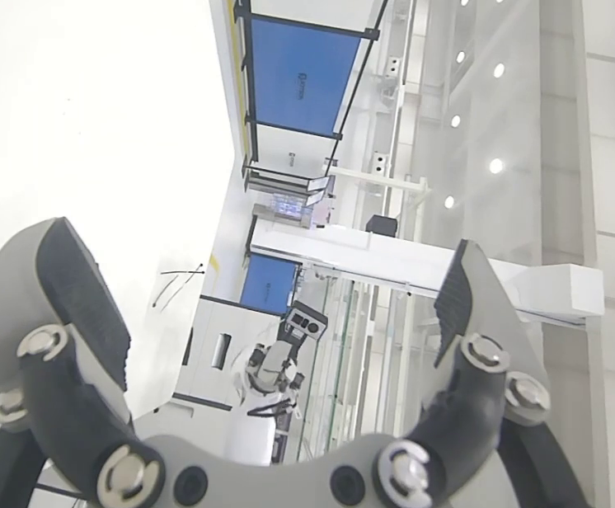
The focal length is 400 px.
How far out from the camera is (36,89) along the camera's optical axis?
8.39 inches

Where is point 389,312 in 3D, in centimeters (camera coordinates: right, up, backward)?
(102.4, -72.3, -500.3)

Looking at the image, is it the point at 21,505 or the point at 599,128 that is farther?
the point at 599,128

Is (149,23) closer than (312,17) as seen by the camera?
Yes

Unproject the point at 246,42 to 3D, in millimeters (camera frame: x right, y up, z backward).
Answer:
(-438, 1525, -2548)

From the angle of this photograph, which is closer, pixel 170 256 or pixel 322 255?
pixel 170 256

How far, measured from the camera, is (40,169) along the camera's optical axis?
0.240 meters

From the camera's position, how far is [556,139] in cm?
347.7

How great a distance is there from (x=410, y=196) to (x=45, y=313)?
523.9 centimetres

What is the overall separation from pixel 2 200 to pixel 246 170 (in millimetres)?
4270

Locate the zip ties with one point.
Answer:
(166, 294)

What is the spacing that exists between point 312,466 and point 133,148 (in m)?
0.386

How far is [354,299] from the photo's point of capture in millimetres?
5105

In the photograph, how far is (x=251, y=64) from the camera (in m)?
2.767

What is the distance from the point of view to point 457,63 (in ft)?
16.081

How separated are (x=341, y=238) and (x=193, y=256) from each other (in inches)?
133.24

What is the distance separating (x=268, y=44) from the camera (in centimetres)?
254.2

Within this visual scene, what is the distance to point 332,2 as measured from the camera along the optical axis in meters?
2.135
